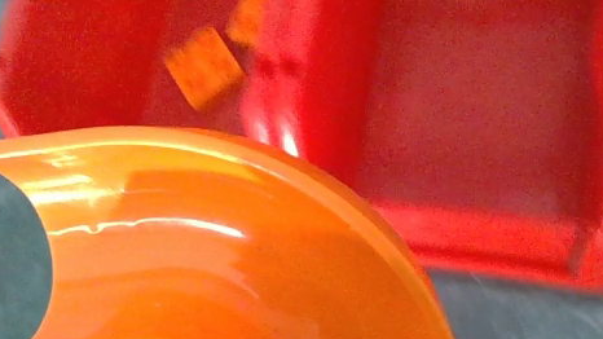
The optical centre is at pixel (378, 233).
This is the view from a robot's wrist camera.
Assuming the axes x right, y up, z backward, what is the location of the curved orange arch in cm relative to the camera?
-2.5, -0.2, -7.5
